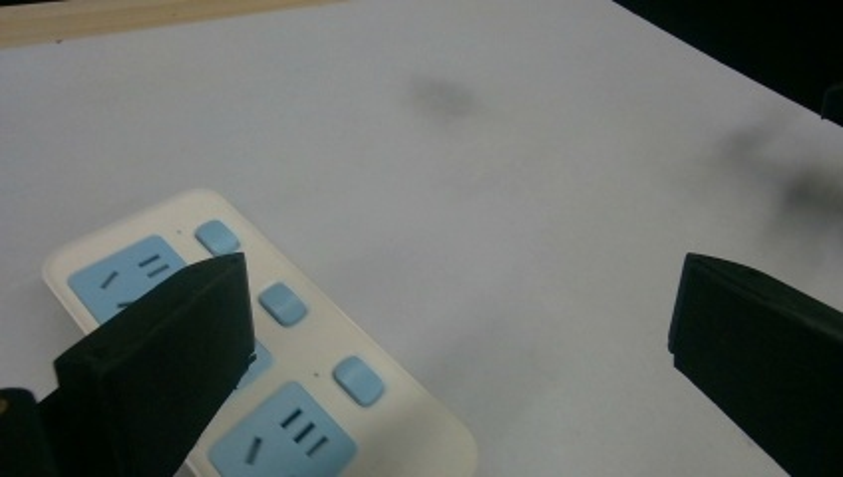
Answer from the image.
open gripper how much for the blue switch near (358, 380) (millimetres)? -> 12 mm
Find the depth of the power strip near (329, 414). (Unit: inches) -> 5.9 in
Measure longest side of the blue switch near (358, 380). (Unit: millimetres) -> 19 mm
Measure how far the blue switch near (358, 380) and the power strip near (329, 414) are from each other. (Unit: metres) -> 0.016 m
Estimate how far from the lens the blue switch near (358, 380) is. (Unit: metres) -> 0.159 m
